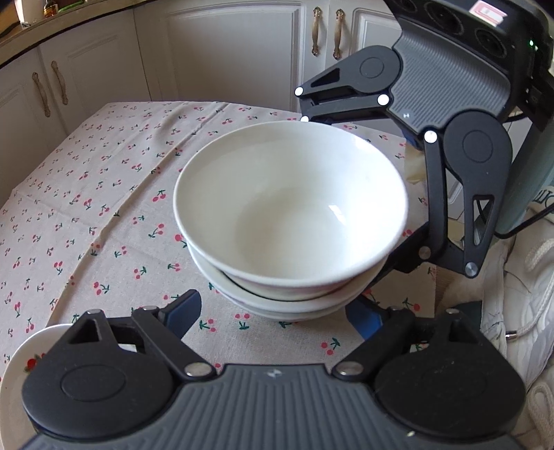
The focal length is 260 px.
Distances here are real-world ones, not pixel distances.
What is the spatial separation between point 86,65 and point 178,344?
2.755ft

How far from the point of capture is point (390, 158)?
27.6 centimetres

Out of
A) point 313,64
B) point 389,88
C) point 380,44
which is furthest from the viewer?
point 313,64

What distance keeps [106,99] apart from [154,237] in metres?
0.73

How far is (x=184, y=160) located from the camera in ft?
0.91

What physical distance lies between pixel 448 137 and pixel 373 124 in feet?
2.07

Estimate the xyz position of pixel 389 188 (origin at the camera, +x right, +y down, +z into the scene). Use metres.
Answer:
(0.058, -0.022, 0.121)

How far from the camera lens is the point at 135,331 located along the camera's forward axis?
0.09m

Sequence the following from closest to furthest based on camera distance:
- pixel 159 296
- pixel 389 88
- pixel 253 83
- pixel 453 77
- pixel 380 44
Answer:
pixel 453 77, pixel 389 88, pixel 159 296, pixel 380 44, pixel 253 83

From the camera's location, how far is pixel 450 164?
108 millimetres

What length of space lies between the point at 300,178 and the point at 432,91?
101 mm

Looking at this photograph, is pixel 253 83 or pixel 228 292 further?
pixel 253 83

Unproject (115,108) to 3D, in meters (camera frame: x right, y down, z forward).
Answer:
(-0.314, -0.245, 0.397)

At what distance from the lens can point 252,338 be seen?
161mm

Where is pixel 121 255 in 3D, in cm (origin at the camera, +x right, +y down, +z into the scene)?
(-13.5, 2.1, 19.9)

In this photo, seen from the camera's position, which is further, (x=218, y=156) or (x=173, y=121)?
(x=173, y=121)

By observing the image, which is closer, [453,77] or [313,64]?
[453,77]

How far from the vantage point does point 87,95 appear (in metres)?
0.53

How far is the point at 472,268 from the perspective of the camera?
0.327 feet

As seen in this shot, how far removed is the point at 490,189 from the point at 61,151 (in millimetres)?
545

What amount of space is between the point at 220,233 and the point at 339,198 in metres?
0.07

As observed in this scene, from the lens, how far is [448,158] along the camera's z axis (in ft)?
0.36

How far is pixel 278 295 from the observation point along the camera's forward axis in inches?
3.88
